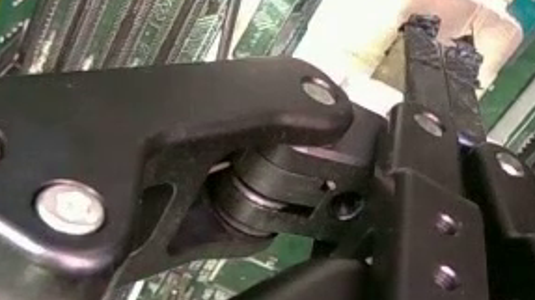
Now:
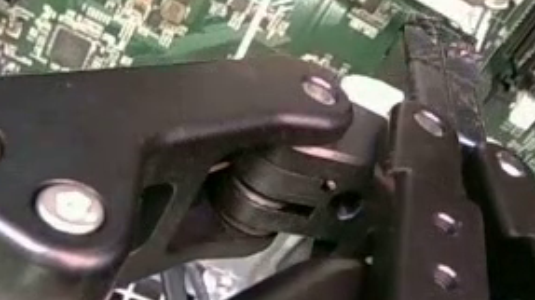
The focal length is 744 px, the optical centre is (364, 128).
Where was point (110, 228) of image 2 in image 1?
on the gripper
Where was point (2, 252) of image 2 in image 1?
on the gripper
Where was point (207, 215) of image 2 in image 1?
on the gripper
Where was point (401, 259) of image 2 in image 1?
on the gripper
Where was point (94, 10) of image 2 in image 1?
out of view
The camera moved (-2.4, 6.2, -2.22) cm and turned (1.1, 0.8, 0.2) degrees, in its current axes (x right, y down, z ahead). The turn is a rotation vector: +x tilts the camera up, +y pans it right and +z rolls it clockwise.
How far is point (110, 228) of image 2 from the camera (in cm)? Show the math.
In image 1: it moves with the camera, so can't triangulate
Estimated depth ≈ 7.1 cm
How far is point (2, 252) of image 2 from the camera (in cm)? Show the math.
In image 1: it moves with the camera, so can't triangulate
Estimated depth ≈ 6.4 cm
